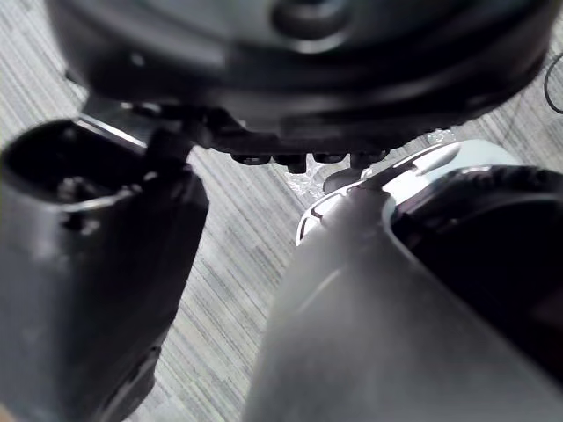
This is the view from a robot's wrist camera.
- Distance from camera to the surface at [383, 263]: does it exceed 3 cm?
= yep
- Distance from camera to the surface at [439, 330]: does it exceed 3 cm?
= yep
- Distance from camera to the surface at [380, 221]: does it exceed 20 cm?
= nope
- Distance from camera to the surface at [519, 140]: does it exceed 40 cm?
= yep
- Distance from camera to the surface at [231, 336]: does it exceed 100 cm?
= nope
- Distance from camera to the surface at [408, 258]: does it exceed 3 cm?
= yep
